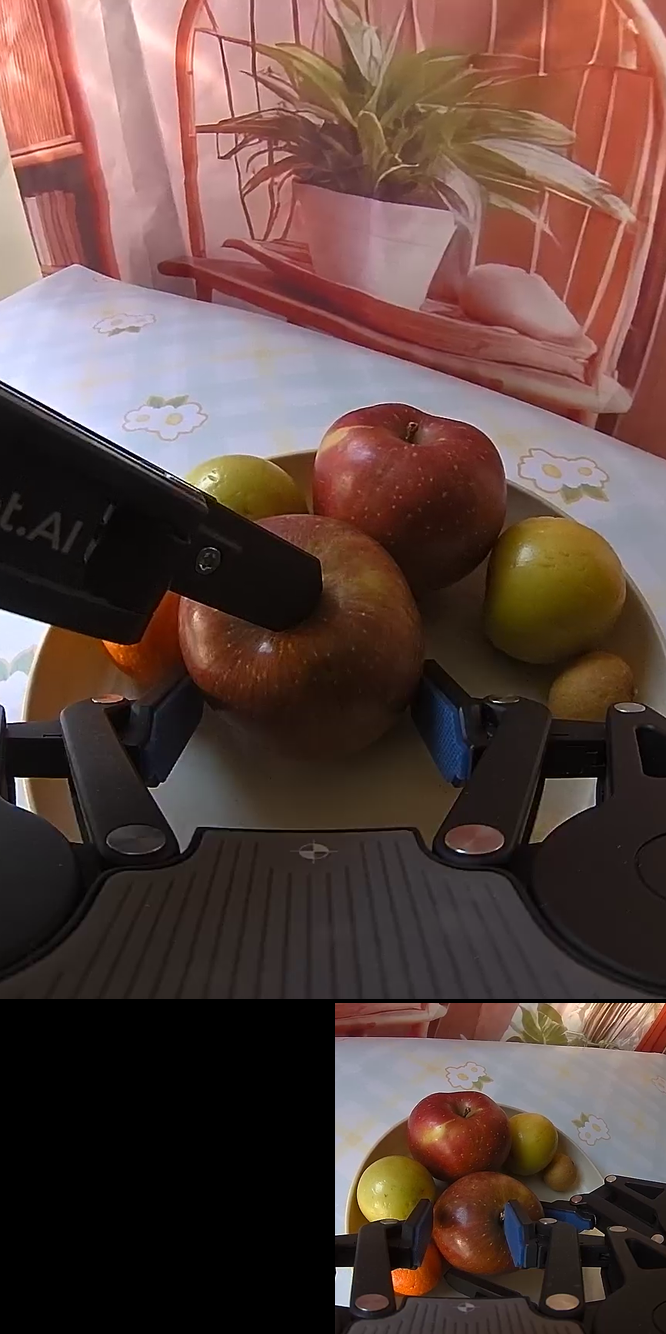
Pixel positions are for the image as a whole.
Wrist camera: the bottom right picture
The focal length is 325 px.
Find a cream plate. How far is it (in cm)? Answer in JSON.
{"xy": [386, 1136], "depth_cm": 21.5}
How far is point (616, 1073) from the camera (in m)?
0.396
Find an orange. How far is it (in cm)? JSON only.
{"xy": [417, 1278], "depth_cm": 16.4}
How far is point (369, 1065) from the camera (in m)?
0.288
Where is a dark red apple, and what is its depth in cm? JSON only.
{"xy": [473, 1227], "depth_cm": 16.2}
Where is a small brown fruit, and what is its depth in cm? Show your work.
Position in the image: (561, 1172)
Endpoints: (551, 1189), (572, 1160)
Size in the image = √((572 - 551)² + (1189 - 1160)²) = 36 px
True size ≈ 2.8 cm
Depth = focal length × true size / size in the image = 325 × 2.8 / 36 = 25.3 cm
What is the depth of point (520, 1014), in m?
0.480
